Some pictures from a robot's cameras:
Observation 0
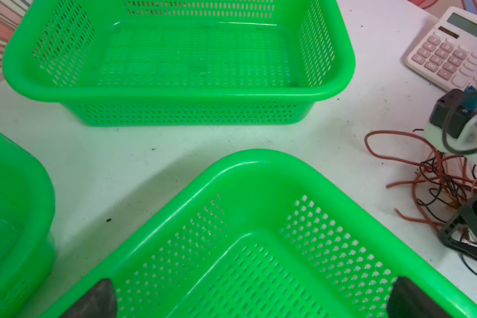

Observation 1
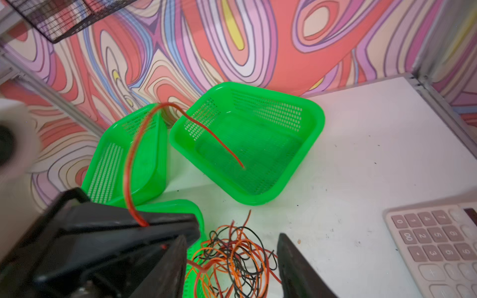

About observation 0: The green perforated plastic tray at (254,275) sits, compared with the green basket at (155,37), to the right in the photo.
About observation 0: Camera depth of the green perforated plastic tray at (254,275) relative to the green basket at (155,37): closer.
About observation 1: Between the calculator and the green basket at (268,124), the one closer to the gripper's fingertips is the calculator.
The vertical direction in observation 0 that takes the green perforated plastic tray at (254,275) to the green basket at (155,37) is up.
